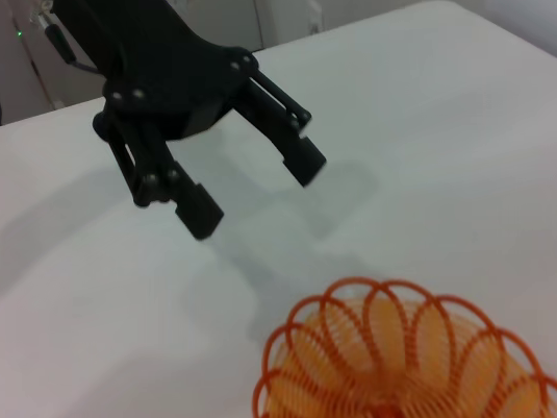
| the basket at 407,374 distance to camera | 13.4 in. |
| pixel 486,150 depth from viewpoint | 20.9 in. |
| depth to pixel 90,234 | 19.9 in. |
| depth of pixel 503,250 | 17.4 in. |
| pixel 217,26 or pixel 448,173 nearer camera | Pixel 448,173. |
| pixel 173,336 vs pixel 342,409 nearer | Pixel 342,409. |
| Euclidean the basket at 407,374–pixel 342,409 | 1.6 in. |
